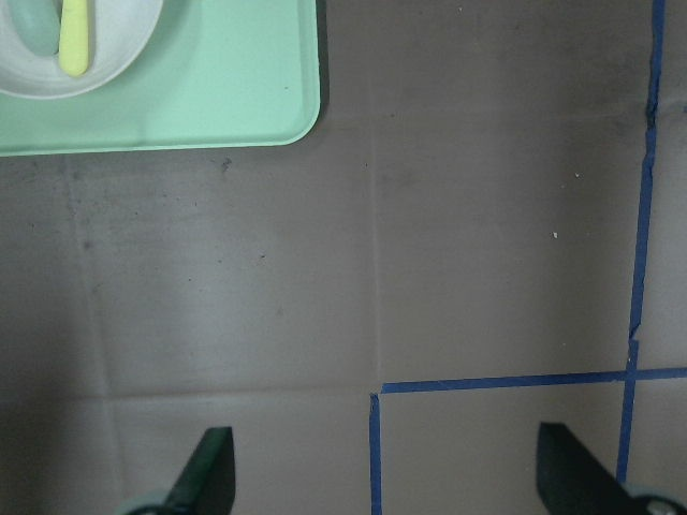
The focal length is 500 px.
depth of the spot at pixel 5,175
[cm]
The camera is 40.6 cm from the spot at pixel 5,175.
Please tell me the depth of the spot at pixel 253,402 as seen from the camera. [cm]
45.7 cm.
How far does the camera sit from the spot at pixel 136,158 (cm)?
Its depth is about 40.6 cm.
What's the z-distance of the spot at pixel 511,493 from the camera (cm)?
I'd say 48.4 cm.
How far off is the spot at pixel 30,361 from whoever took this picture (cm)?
44.2 cm, roughly.
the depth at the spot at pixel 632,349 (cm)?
The spot at pixel 632,349 sits about 45.4 cm away.
